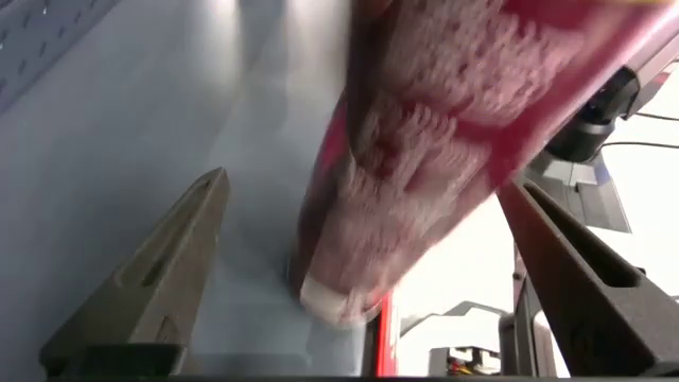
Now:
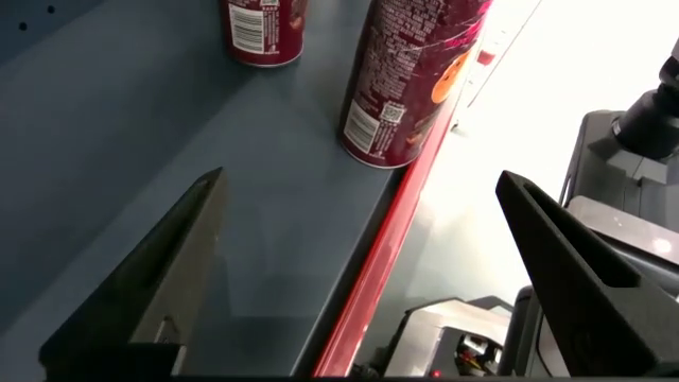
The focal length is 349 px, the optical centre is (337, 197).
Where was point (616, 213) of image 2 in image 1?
hidden
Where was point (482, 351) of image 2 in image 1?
[469, 358]
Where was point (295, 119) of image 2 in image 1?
[240, 283]
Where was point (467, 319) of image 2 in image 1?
[448, 331]
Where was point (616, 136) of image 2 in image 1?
[545, 146]
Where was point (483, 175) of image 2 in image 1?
hidden
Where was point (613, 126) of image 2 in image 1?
hidden
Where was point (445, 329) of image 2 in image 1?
[430, 350]
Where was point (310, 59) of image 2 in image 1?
[237, 191]
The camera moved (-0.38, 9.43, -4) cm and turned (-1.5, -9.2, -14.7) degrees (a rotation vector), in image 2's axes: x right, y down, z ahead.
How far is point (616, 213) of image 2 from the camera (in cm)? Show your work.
In image 1: hidden, so can't triangulate
Depth ~ 45.0 cm
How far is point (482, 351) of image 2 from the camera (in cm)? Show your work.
In image 1: (469, 358)
Lens distortion: small
Without the rotation = (469, 358) rotated by (1.5, 9.2, 14.7) degrees = (487, 394)
Shift in y = 394 - 351 = 43 px
Pixels from centre = 394 - 197 = 197 px
Depth = (focal length * move down - pixels from centre * move ahead) / shift = (349 * 9.43 - 197 * (-4)) / 43 = (3291.07 - (-788)) / 43 = 4079.07 / 43 = 94.9 cm
